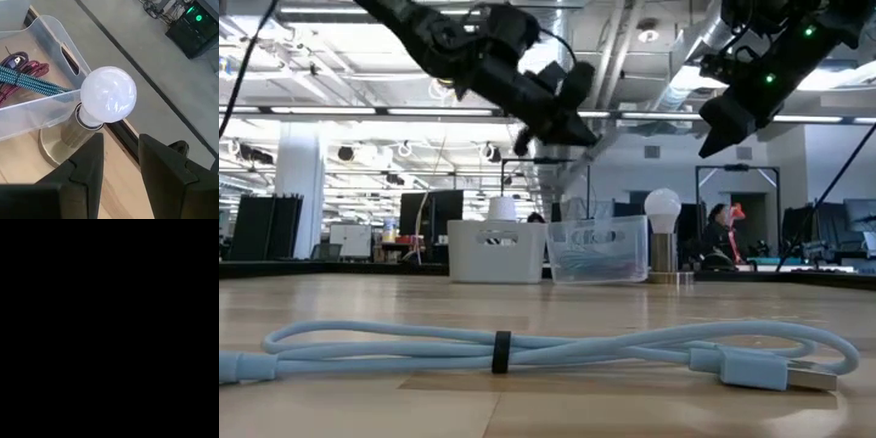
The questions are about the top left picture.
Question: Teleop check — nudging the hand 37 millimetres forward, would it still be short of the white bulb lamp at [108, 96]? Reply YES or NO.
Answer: YES

